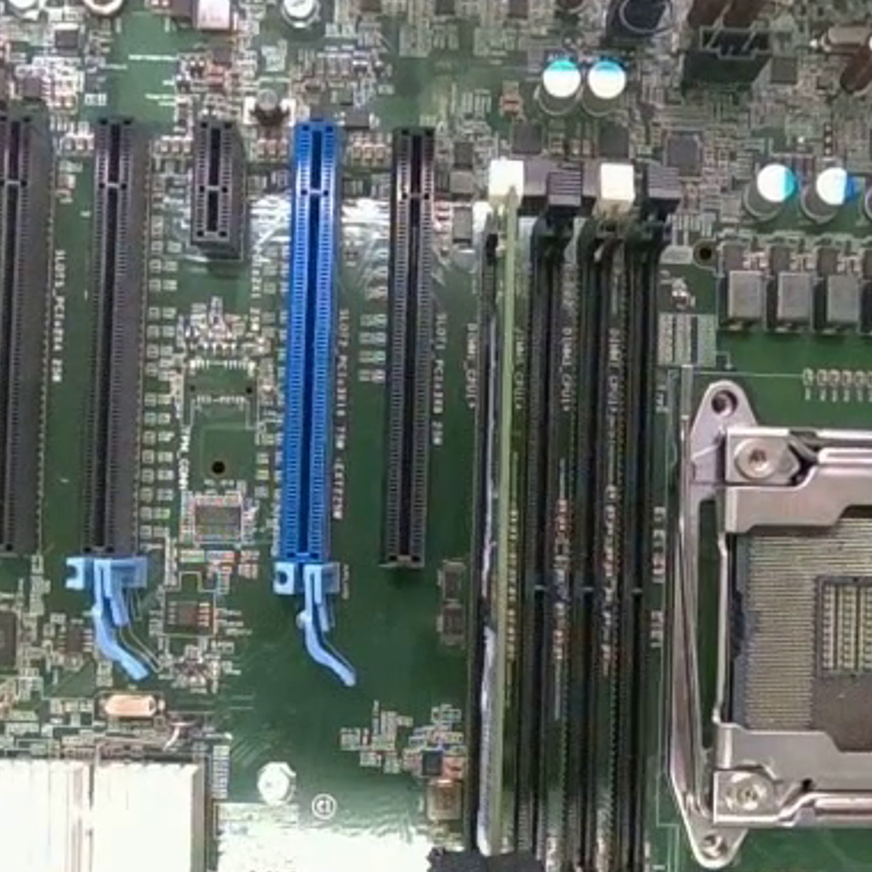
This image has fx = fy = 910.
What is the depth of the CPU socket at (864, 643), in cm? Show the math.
True size ≈ 8.3 cm
Edge pixels: (861, 825), (868, 433)
Apparent size = √((868 − 861)² + (825 − 433)²) = 392 px
Distance from the camera = focal length × true size / apparent size = 910 × 8.3 / 392 = 19.3 cm
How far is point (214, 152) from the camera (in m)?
0.186
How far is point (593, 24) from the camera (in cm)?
19.6
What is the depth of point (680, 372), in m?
0.188
